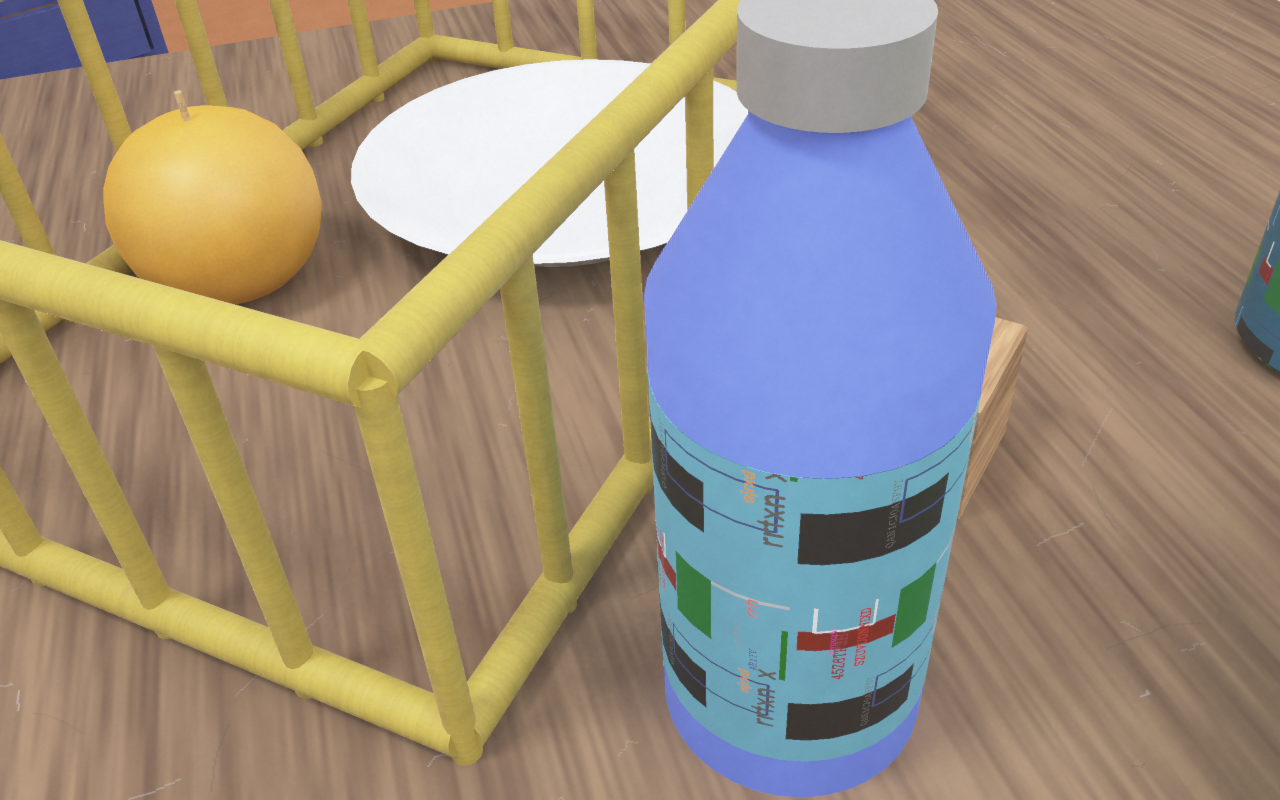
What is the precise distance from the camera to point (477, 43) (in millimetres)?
562

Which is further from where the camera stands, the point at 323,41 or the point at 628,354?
the point at 323,41

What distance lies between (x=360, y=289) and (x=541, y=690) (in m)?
0.199

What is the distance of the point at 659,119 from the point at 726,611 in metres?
0.119

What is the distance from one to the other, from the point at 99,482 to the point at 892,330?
0.189 m

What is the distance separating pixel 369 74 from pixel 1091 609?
408 millimetres

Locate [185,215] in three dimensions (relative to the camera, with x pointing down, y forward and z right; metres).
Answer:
(-0.061, 0.371, -0.151)

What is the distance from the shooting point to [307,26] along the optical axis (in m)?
2.658

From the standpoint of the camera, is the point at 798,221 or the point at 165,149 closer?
the point at 798,221

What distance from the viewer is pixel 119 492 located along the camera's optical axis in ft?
0.880

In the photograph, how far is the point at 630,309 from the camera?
0.288 metres

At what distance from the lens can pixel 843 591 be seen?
0.209 m

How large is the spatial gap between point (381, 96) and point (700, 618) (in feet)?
1.301

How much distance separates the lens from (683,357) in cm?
18.9

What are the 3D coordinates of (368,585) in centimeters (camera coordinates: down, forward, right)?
(5.1, 31.0, -7.5)

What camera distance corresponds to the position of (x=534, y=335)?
239 mm

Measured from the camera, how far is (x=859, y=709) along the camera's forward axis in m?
0.236

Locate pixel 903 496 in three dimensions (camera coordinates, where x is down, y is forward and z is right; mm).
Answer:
(17, 196, 46)

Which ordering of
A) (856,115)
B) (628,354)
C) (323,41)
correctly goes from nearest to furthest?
(856,115) → (628,354) → (323,41)

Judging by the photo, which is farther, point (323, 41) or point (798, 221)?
point (323, 41)

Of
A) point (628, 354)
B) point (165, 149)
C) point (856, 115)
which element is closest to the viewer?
point (856, 115)

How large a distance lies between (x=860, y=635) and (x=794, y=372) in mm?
67

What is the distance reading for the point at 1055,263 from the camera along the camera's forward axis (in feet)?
1.358
